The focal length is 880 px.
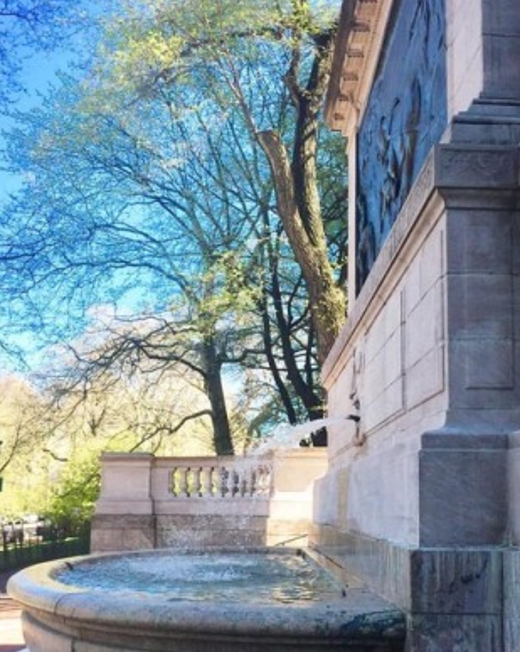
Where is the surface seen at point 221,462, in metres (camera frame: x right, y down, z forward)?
(-0.89, 3.15, 20.32)

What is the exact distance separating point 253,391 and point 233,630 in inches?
943

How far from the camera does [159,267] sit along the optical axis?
26.6 m

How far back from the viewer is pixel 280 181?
2164 cm

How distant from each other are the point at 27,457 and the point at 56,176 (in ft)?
52.0

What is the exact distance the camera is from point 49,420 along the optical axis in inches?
1055

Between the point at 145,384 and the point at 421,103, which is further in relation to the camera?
the point at 145,384

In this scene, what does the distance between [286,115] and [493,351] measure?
72.1 ft

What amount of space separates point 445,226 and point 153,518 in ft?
53.9

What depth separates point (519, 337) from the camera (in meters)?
4.66

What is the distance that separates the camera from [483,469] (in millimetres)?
4378

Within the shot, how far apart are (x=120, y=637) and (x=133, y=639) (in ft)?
0.36

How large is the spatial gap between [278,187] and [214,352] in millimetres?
6253

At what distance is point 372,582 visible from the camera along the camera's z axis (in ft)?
17.4

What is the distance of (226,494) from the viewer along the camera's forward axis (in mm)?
20100

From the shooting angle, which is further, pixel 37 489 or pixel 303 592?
pixel 37 489

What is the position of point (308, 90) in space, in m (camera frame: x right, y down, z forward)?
(1.22, -5.83, 22.22)

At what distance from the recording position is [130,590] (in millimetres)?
5998

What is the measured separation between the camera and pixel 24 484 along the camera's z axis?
136 feet

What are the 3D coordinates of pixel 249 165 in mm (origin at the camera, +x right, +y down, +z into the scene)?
(-285, -4737, 26620)

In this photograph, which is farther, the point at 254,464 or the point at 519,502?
the point at 254,464

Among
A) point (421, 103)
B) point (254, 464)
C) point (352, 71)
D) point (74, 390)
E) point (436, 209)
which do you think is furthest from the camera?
point (74, 390)

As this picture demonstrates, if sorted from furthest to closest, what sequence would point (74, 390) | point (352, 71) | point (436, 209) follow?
point (74, 390) → point (352, 71) → point (436, 209)
